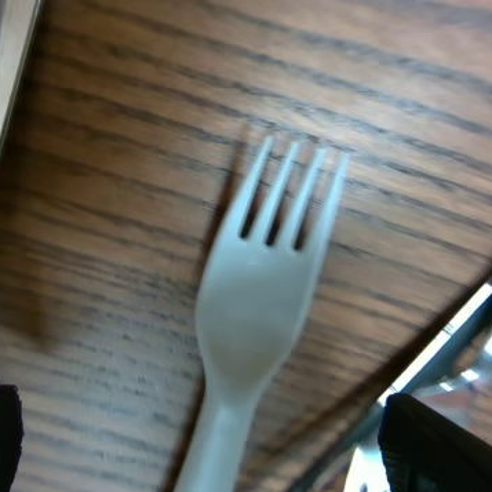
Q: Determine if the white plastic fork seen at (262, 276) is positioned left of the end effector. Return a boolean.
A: false
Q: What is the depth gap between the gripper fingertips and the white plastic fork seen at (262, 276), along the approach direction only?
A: The remaining forward travel before the fingers are even with the white plastic fork seen at (262, 276) is 0.8 inches.
